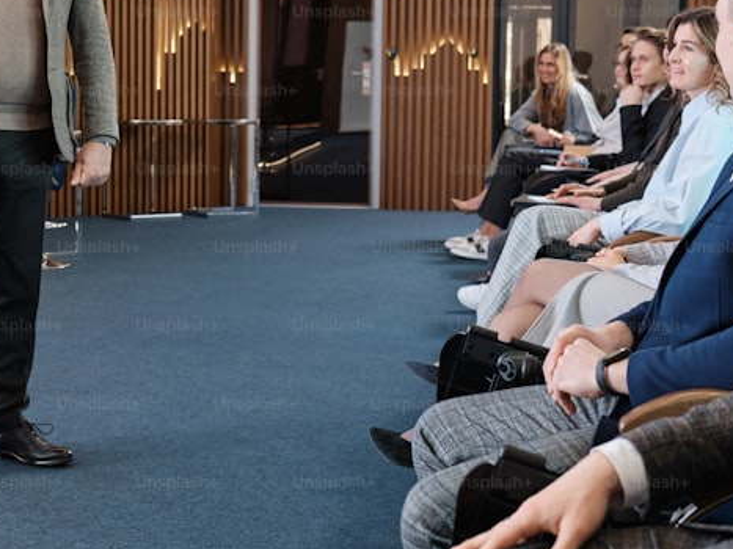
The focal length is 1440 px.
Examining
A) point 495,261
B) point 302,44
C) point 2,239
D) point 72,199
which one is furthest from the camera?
point 302,44

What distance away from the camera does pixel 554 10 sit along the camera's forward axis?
12.1 meters

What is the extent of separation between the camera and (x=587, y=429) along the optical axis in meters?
2.53

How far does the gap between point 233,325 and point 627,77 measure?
2.85 metres

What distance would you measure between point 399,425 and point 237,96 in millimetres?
7940

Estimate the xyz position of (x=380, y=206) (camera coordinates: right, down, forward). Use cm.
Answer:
(12, -59, 1241)

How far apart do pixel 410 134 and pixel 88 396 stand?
302 inches

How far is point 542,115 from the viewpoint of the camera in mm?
9403

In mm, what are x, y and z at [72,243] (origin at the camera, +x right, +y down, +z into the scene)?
(-1916, -200, 9342)

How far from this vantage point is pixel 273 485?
3834 millimetres

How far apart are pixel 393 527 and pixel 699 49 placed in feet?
6.06

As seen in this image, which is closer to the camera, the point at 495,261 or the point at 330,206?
the point at 495,261

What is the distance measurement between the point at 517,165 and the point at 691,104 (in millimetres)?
3654

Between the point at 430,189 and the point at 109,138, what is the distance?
8.58 meters

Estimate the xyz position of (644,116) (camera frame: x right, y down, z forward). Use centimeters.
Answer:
(124, -70, 644)

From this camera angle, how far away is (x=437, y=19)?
12.1 m

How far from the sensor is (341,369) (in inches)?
214

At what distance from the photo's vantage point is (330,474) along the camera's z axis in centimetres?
396

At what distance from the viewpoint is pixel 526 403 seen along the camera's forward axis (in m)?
2.79

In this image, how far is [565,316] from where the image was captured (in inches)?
147

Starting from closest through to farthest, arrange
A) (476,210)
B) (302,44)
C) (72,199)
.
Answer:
(476,210) < (72,199) < (302,44)

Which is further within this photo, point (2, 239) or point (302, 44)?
point (302, 44)
